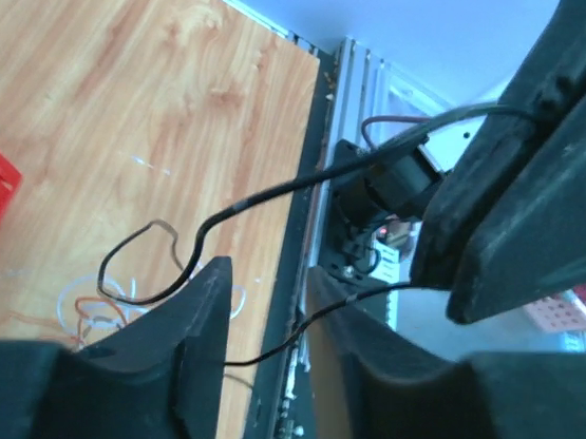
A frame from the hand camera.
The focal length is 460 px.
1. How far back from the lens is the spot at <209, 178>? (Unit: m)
0.50 m
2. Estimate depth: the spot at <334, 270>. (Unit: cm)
53 cm
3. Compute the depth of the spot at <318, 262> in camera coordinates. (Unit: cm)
52 cm
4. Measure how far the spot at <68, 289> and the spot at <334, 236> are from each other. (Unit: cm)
30 cm
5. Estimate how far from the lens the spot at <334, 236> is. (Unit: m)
0.55 m
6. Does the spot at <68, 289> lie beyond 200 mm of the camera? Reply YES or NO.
YES
